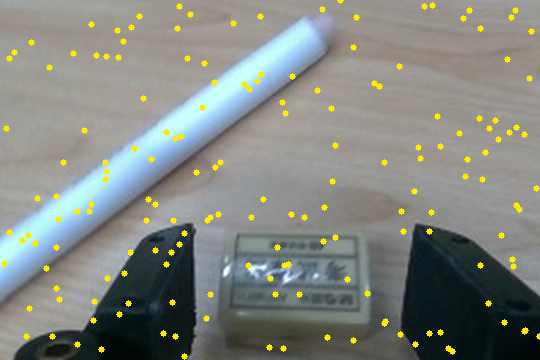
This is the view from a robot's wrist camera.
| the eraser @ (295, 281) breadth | 0.032 meters |
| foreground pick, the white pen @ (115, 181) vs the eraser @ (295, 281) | the eraser |
